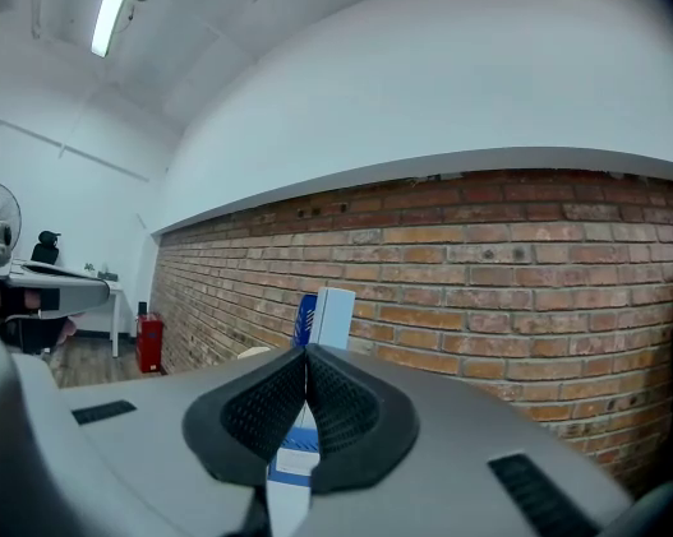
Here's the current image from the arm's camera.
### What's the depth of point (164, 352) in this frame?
132.0 cm

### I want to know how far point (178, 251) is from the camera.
142.2 cm

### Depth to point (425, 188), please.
55.6 cm

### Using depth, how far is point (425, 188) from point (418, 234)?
15.1 cm

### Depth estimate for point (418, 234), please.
55.5 cm

